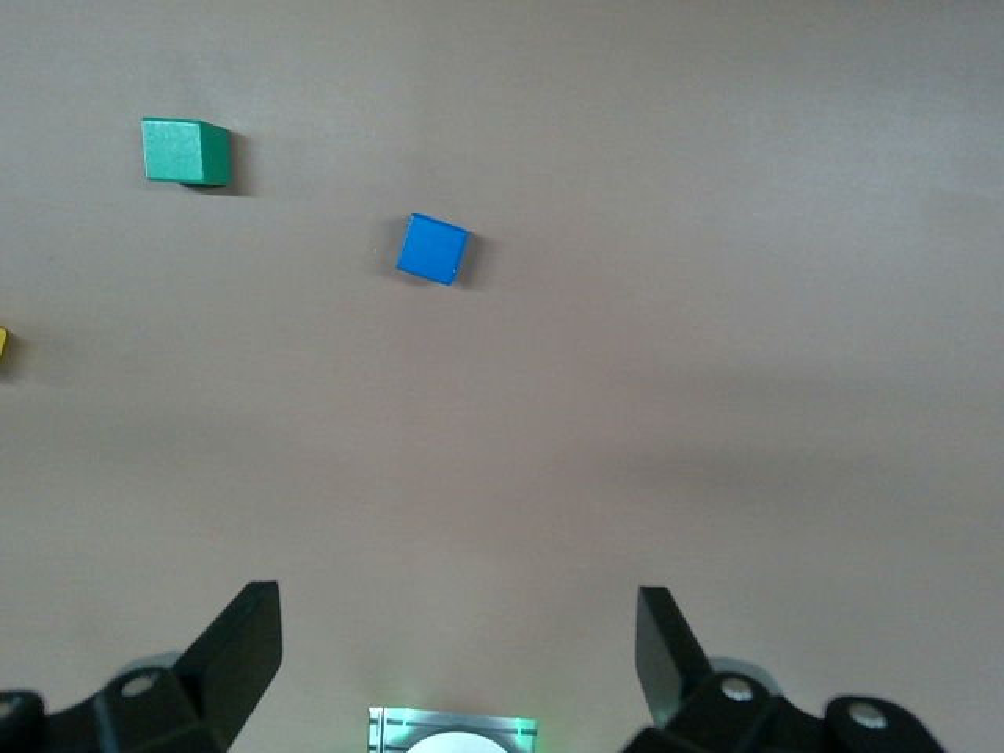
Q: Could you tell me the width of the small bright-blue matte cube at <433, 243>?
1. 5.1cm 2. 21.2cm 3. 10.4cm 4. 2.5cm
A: 1
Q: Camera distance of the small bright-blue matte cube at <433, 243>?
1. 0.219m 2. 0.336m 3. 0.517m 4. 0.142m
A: 3
